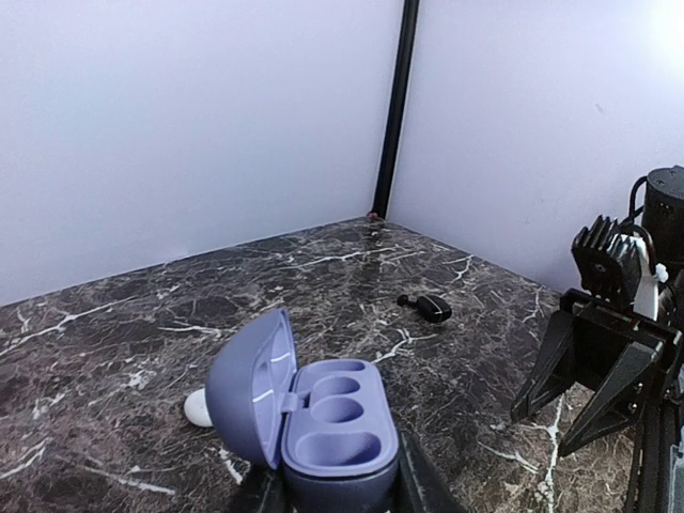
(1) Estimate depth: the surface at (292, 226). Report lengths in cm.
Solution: Around 81.0 cm.
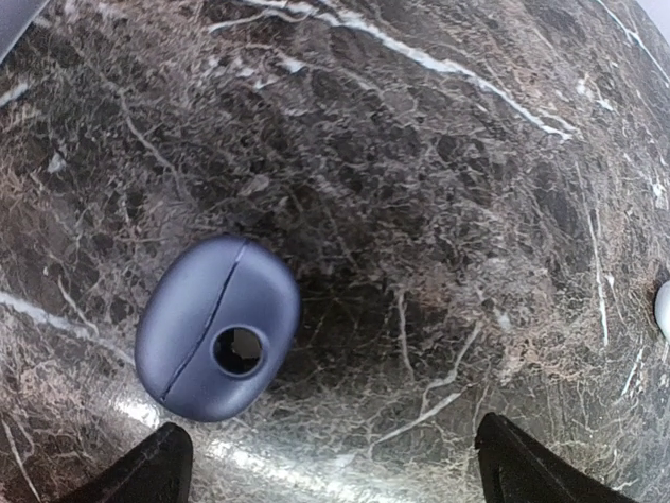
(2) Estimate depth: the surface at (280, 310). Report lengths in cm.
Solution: Around 10.9 cm.
